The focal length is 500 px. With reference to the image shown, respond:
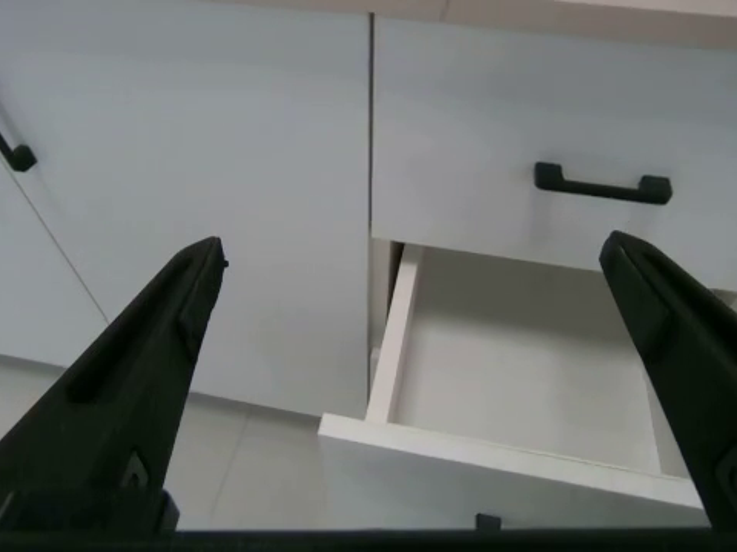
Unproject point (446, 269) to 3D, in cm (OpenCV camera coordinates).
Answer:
(10.1, -0.9, 64.5)

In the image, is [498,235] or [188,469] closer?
[498,235]

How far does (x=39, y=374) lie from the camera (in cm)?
93.3

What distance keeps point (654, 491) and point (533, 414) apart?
22.0 cm

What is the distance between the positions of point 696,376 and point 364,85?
1.014 feet

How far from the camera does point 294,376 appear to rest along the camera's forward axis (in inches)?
26.29

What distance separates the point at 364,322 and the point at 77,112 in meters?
0.329

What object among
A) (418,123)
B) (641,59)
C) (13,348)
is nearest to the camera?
(641,59)

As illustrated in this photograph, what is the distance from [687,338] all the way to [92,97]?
449 mm

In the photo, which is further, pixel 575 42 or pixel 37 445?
pixel 575 42

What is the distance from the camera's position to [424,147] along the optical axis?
0.379m

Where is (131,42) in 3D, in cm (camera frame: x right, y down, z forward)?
(-17.0, -16.9, 36.3)

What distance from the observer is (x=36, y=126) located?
44.1 centimetres

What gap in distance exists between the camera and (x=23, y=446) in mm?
72

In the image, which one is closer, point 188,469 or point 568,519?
point 568,519

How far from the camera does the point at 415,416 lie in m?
0.529

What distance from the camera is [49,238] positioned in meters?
0.558

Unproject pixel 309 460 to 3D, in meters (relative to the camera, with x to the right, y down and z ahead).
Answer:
(-0.097, 0.306, 0.825)

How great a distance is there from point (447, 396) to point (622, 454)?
189 millimetres

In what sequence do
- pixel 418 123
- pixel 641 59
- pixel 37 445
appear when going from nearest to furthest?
pixel 37 445 → pixel 641 59 → pixel 418 123

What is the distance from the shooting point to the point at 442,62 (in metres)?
0.328

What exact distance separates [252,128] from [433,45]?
15.6 cm

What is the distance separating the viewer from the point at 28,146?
461 mm
